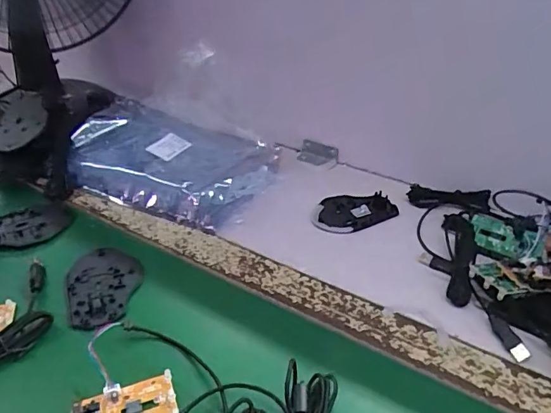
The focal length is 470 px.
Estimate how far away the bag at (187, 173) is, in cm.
64.8
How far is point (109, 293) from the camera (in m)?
0.472
